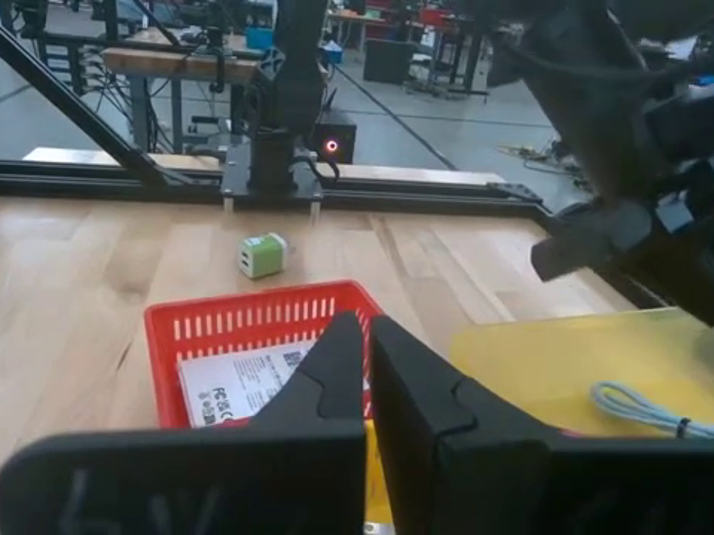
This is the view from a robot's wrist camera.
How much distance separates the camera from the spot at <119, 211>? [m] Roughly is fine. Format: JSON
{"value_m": 0.56}
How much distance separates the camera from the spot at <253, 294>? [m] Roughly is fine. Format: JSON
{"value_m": 0.33}
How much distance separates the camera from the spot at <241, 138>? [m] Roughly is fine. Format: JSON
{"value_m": 0.60}
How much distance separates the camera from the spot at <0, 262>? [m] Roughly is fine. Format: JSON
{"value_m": 0.43}
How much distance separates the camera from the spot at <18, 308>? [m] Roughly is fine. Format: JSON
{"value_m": 0.37}
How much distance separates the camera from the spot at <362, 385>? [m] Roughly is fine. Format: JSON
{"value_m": 0.07}
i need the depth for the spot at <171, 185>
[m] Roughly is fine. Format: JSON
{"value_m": 0.59}
